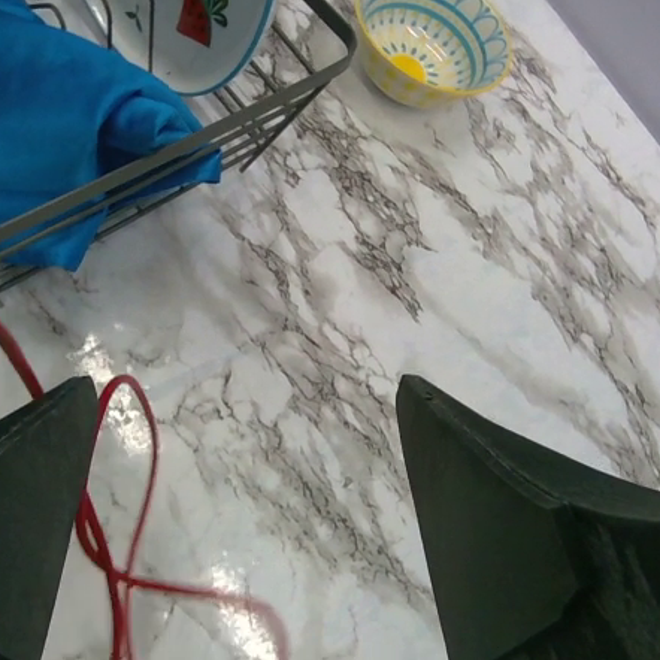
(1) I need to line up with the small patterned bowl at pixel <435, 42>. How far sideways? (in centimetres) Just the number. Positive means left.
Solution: -14.3
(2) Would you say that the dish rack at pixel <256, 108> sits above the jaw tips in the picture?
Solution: yes
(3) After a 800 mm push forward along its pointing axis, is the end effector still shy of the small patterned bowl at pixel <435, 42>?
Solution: no
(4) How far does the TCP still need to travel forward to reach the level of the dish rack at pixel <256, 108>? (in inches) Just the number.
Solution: 6.6
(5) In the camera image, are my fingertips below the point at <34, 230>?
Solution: yes
